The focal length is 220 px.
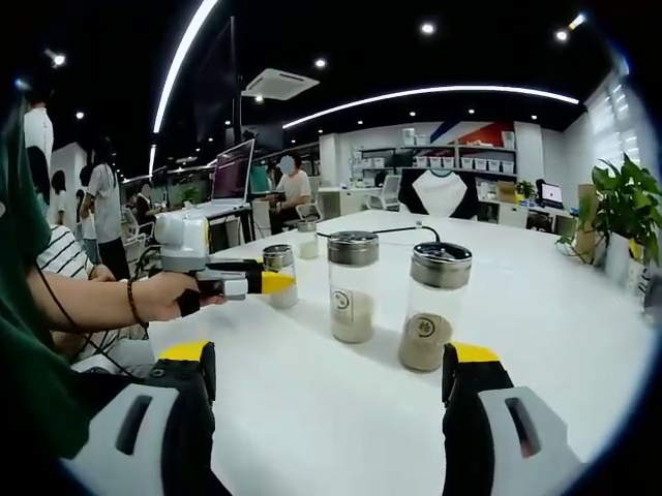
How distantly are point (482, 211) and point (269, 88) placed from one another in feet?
11.754

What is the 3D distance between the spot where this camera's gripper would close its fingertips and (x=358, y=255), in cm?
9.2

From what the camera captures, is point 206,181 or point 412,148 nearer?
point 412,148

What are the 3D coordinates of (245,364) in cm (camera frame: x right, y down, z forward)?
(-9.1, 12.8, 20.2)

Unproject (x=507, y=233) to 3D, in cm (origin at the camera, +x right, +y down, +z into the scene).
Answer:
(72.0, -6.0, 66.0)

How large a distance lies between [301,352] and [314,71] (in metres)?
3.441

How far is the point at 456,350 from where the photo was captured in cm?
8.5

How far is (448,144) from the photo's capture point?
13.555 feet

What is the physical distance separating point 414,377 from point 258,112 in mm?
4896

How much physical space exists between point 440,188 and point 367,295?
3.622 ft

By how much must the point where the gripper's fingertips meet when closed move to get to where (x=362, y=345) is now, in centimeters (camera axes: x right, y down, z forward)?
(2.7, 5.7, 10.2)

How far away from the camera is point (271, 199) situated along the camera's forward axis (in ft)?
7.765

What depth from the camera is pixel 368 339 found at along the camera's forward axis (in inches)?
9.36

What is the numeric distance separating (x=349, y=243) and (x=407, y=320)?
0.091 meters

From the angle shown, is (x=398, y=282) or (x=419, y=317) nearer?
(x=419, y=317)

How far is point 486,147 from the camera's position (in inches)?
134.71

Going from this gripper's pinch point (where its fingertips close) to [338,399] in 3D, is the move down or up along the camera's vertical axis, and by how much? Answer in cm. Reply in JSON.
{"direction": "down", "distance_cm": 8.0}

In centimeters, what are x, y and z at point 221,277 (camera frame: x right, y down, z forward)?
(-13.1, 3.6, 24.4)

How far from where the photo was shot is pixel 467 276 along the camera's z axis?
0.148 m

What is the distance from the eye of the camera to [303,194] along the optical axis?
2386 millimetres

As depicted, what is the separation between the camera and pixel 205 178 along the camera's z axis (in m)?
5.019

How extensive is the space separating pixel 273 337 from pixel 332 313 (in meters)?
0.083

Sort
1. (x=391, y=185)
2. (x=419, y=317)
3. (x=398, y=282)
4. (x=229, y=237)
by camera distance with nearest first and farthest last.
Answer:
(x=419, y=317), (x=398, y=282), (x=229, y=237), (x=391, y=185)

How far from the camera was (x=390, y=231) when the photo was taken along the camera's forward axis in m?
0.714

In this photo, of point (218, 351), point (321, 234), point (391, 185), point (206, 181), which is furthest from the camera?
point (206, 181)

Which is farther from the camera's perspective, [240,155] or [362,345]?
[240,155]

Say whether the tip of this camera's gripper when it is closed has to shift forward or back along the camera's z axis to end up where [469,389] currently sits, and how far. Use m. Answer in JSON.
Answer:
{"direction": "back", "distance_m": 0.072}
